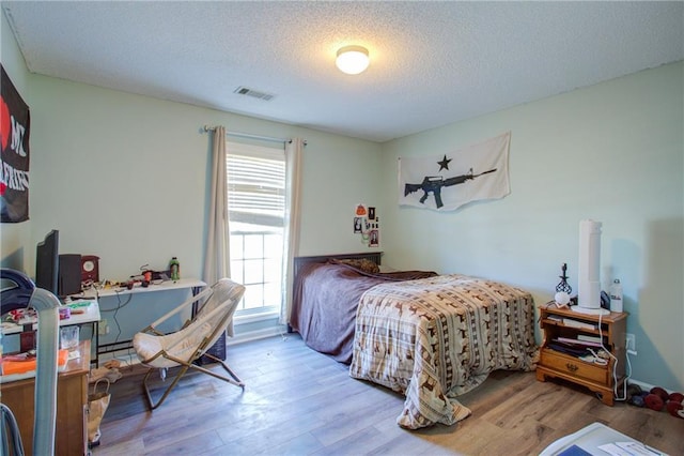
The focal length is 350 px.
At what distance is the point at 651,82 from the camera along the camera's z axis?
104 inches

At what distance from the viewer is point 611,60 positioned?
8.20 feet

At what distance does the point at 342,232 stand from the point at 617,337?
2.96m

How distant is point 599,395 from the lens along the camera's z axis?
8.44 feet

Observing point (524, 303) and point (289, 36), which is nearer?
point (289, 36)

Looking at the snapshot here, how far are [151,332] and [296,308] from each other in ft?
5.00

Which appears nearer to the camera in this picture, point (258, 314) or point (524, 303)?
point (524, 303)

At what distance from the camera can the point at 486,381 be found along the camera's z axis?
9.36 feet

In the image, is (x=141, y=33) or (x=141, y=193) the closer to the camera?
(x=141, y=33)

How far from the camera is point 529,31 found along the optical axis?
213 centimetres

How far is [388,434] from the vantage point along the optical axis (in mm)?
2146

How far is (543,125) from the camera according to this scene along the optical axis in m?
3.25

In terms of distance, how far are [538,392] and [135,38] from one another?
3.79 m

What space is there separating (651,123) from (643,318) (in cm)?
149

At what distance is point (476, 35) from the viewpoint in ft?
7.14

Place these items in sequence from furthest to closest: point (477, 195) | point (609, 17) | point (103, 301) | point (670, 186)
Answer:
point (477, 195) > point (103, 301) > point (670, 186) > point (609, 17)

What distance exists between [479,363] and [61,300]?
10.2 feet

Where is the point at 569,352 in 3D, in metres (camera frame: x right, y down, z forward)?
(1.77, 0.97, 2.70)

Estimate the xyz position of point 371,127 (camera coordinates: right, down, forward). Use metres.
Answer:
(0.36, -1.23, 4.24)

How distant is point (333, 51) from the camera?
237 cm

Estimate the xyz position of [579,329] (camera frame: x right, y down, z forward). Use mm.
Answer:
(1793, 762, 2609)

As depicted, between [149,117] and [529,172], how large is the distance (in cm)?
367

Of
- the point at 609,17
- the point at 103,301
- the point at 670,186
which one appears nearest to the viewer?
the point at 609,17
